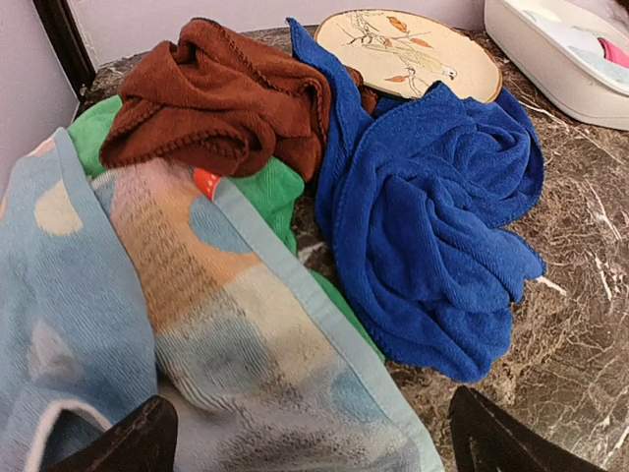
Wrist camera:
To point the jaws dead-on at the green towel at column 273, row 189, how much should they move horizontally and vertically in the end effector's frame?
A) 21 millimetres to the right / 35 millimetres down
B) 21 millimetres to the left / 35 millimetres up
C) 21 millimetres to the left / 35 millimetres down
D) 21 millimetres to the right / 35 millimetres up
B
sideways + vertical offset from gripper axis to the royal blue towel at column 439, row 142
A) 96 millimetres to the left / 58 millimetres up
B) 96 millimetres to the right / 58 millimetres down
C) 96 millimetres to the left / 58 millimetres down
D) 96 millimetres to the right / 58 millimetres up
D
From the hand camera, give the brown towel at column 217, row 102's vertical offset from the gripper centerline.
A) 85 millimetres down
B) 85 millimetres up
B
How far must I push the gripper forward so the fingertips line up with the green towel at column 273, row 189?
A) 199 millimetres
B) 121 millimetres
B
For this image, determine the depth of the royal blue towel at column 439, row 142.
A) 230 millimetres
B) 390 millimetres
A
